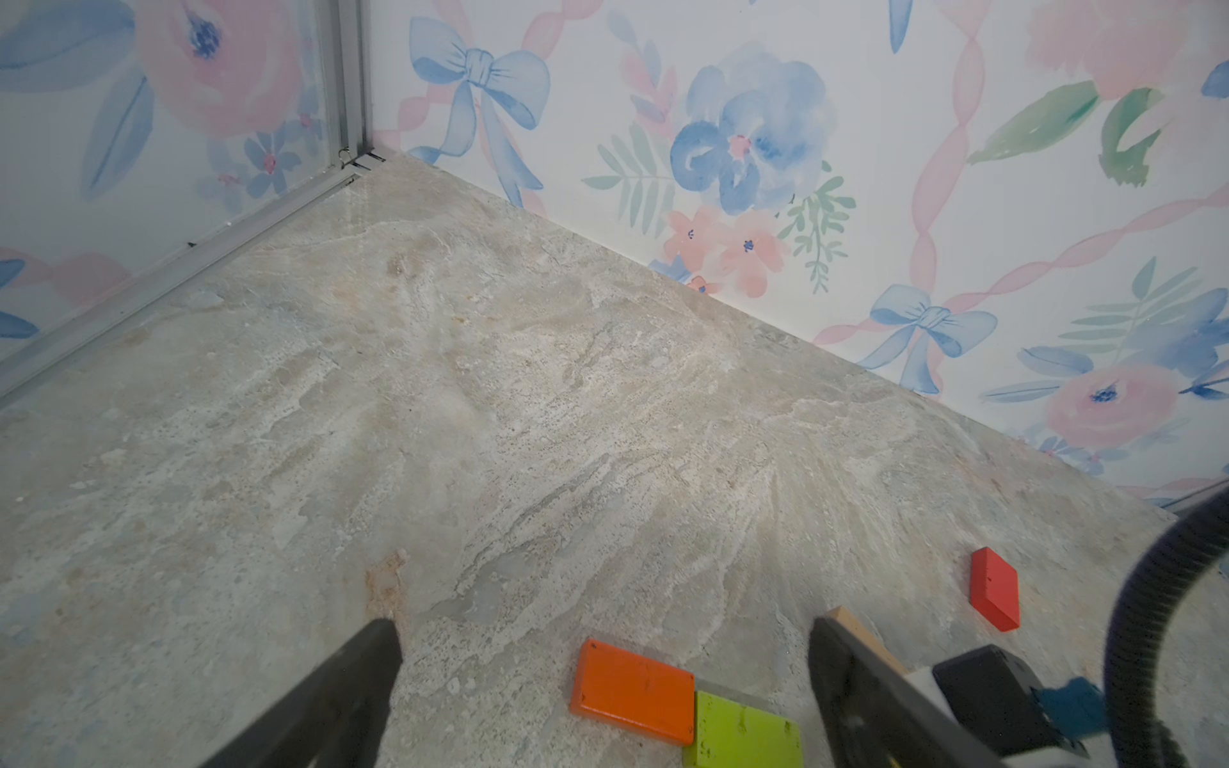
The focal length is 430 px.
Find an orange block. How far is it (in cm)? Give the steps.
Pixel: (629, 692)
Edges: (576, 674), (695, 710)
Size in the image = √((695 - 576)² + (710 - 674)²) = 124 px
True size ≈ 6.3 cm
Distance from the camera = focal length × true size / size in the image = 430 × 6.3 / 124 = 21.8 cm
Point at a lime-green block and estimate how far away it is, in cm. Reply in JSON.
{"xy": [744, 737], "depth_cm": 21.5}
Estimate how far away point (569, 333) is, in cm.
37.7
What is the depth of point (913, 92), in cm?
38.6
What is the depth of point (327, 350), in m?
0.29
